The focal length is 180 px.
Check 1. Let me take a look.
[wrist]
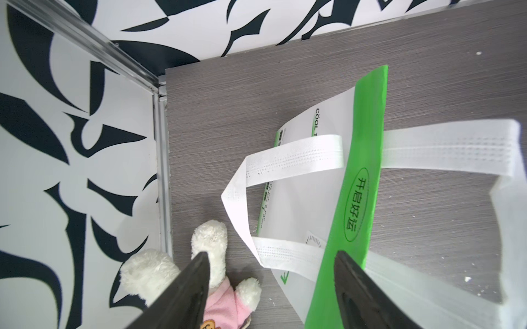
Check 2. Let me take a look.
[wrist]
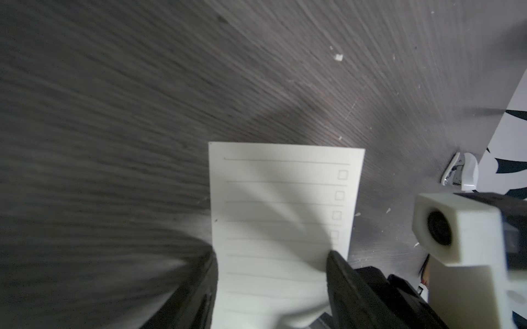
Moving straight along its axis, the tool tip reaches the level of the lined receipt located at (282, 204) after 0.3 in.
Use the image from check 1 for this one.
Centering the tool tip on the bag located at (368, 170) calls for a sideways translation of 2.8 in to the right.
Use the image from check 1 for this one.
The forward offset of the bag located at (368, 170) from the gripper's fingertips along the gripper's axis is 2.0 in.
